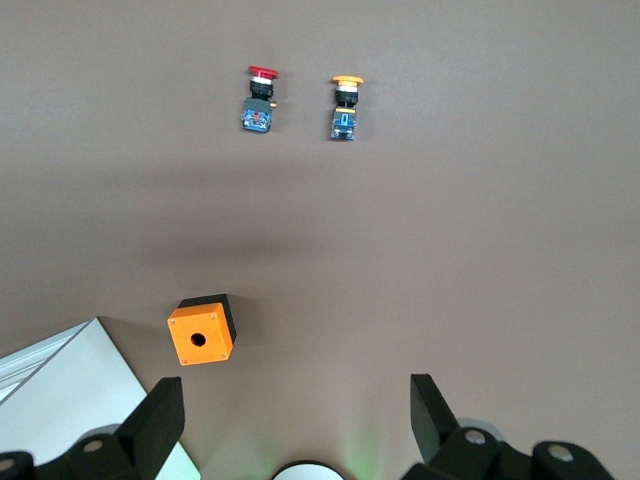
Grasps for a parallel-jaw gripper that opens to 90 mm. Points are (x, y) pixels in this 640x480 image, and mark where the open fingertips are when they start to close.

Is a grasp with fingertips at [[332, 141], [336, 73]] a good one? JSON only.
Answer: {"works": true}

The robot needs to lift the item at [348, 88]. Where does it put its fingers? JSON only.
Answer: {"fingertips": [[327, 106], [363, 111]]}

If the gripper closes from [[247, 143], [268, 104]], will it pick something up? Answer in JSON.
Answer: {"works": false, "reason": "finger_hits_object"}

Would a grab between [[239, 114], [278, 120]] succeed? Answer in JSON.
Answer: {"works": true}

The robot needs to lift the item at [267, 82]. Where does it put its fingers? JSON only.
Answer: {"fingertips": [[240, 96], [283, 104]]}

